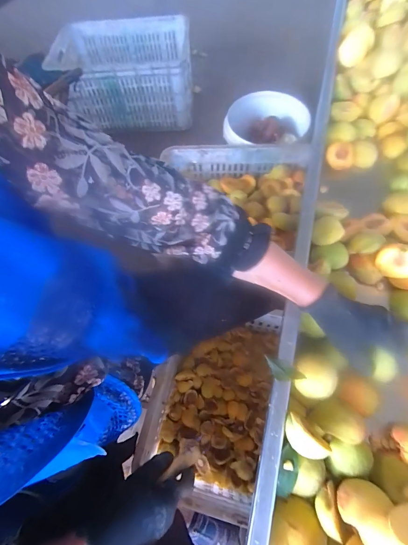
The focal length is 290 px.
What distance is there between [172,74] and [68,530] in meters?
1.269

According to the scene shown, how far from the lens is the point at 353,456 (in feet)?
1.153

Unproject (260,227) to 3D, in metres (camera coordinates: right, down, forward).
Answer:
(0.069, -0.054, 0.349)

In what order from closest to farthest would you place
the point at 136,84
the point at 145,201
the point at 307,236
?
the point at 145,201 < the point at 307,236 < the point at 136,84

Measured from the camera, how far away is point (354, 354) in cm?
38.4

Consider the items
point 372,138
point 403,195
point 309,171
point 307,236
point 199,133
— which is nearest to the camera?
point 403,195

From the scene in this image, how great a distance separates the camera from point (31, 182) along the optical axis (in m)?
0.205

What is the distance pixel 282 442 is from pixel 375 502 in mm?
107

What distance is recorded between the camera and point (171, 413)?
0.598m

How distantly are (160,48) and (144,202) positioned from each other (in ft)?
4.417

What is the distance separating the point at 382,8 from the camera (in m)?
0.735

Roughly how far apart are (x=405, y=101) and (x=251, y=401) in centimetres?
72.9

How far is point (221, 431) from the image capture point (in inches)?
23.69

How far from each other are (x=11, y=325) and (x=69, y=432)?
11.3 centimetres

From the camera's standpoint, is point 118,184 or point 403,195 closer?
point 118,184

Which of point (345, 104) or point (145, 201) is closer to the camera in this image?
point (145, 201)

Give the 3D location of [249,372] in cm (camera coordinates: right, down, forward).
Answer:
(10.4, 22.5, 64.9)

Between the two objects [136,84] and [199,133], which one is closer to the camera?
[136,84]

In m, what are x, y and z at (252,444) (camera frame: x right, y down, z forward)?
(0.101, 0.356, 0.596)

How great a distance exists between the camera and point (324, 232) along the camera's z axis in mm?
485

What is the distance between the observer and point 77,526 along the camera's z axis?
32.7 cm

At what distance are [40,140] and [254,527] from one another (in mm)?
417

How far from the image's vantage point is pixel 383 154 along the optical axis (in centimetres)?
60.9
